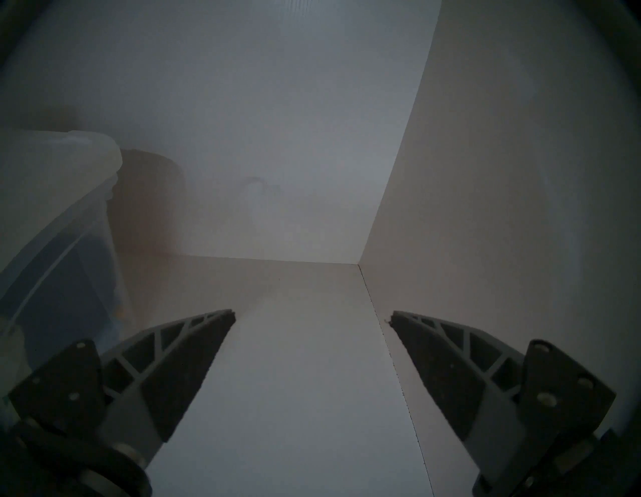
pixel (199, 255) compared to pixel (272, 340), nearer: Pixel (272, 340)
the white shelf @ (295, 381) observed depth: 29.7 centimetres
measured distance the white shelf @ (295, 381) to pixel (267, 113): 35.3 centimetres
camera distance pixel (274, 209) minus pixel (267, 113): 9.3 centimetres
pixel (401, 172) depth value: 35.7 centimetres
